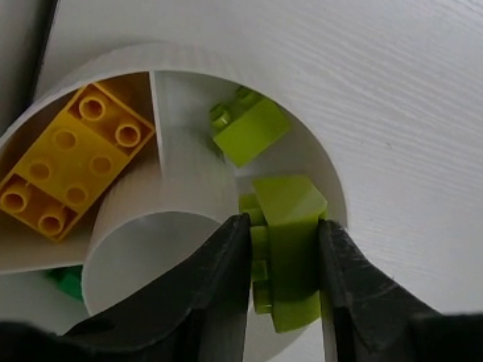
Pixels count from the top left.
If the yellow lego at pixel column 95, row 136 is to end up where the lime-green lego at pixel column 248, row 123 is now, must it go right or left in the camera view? right
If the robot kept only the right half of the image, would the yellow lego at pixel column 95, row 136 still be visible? no
